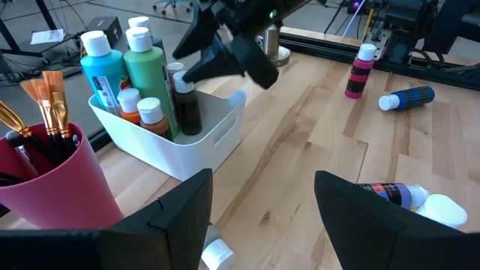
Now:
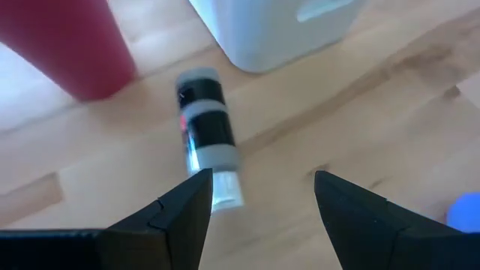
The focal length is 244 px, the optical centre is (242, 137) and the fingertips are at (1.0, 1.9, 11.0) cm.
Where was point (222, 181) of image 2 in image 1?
[216, 245]
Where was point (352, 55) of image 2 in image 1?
[250, 148]
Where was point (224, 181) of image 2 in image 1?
[217, 245]
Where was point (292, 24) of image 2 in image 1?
[211, 150]
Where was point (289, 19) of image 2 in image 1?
[209, 149]
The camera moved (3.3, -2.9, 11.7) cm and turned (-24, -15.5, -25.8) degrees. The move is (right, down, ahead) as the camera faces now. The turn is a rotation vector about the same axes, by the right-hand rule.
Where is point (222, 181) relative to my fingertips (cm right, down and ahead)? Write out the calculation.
Same point in image 1: (216, 245)
Lens distortion: small
Without the rotation = (216, 245) rotated by (24, 15.5, 25.8) degrees = (262, 133)
Parallax in y = 133 - 181 = -48 px
Pixels from centre = 133 - 137 = -4 px
Depth = (focal length · move down - pixels from centre · move ahead) / parallax = (244 · (-2.9) - (-4) · 11.7) / (-48) = (-707.6 - (-46.8)) / (-48) = -660.8 / (-48) = 13.8 cm
Right of the camera = (x - centre x) · depth / focal length = (222 - 242) · 13.8 / 244 = -1.1 cm
Down from the camera = (y - centre y) · depth / focal length = (181 - 137) · 13.8 / 244 = 2.5 cm
Offset = (right, down, depth) - fingertips = (-1.1, 2.5, 13.8) - (1.0, 1.9, 11.0) = (-2.1, 0.6, 2.8) cm
Between the fingers? no
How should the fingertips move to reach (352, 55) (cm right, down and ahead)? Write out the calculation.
Same point in image 1: (250, 148)
Lens distortion: small
Without the rotation = (250, 148) rotated by (24, 15.5, 25.8) degrees = (338, 61)
Parallax in x = 338 - 352 = -14 px
Pixels from centre = 338 - 242 = 96 px
Depth = (focal length · move right - pixels from centre · move ahead) / parallax = (244 · 3.3 - 96 · 11.7) / (-14) = (805.2 - 1123.2) / (-14) = -318 / (-14) = 22.7 cm
Right of the camera = (x - centre x) · depth / focal length = (352 - 242) · 22.7 / 244 = 10.2 cm
Down from the camera = (y - centre y) · depth / focal length = (55 - 137) · 22.7 / 244 = -7.6 cm
Offset = (right, down, depth) - fingertips = (10.2, -7.6, 22.7) - (1.0, 1.9, 11.0) = (9.2, -9.5, 11.7) cm
Between the fingers? no
